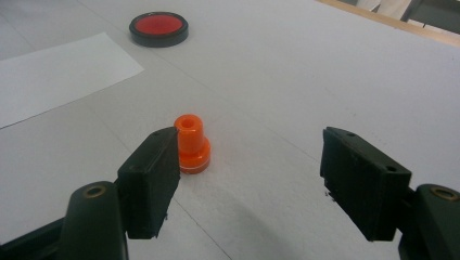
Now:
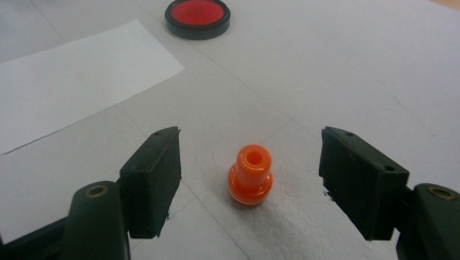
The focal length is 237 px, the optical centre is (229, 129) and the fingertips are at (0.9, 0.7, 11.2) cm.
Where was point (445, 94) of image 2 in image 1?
[368, 85]
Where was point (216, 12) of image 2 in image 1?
[175, 24]
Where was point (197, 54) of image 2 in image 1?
[158, 59]
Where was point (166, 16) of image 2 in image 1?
[130, 28]
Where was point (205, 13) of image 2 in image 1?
[165, 25]
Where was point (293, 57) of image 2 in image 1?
[242, 59]
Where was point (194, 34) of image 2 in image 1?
[155, 42]
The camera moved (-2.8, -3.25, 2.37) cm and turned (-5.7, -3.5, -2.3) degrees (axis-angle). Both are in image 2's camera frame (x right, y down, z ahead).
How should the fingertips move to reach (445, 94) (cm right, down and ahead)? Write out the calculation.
Same point in image 1: (368, 85)
Lens distortion: small
Without the rotation = (368, 85) rotated by (5.7, 3.5, 2.3) degrees = (394, 64)
Disparity in x = 394 - 445 = -51 px
Pixels from centre = 394 - 229 = 165 px
Depth = (focal length * move right - pixels from centre * move ahead) / disparity = (237 * (-2.8) - 165 * 2.37) / (-51) = (-663.6 - 391.05) / (-51) = -1054.65 / (-51) = 20.7 cm
Right of the camera ~ 19.1 cm
Down from the camera ~ -3.1 cm
Offset = (right, down, depth) - fingertips = (19.1, -3.1, 20.7) - (0.9, 0.7, 11.2) = (18.2, -3.8, 9.5) cm
Is that point where the fingertips would close? no
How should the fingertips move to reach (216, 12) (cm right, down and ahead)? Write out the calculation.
Same point in image 1: (175, 24)
Lens distortion: small
Without the rotation = (175, 24) rotated by (5.7, 3.5, 2.3) degrees = (193, -6)
Disparity in x = 193 - 216 = -23 px
Pixels from centre = 193 - 229 = -36 px
Depth = (focal length * move right - pixels from centre * move ahead) / disparity = (237 * (-2.8) - (-36) * 2.37) / (-23) = (-663.6 - (-85.32)) / (-23) = -578.28 / (-23) = 25.1 cm
Right of the camera ~ -1.4 cm
Down from the camera ~ -12.6 cm
Offset = (right, down, depth) - fingertips = (-1.4, -12.6, 25.1) - (0.9, 0.7, 11.2) = (-2.3, -13.3, 13.9) cm
Is that point where the fingertips would close? no
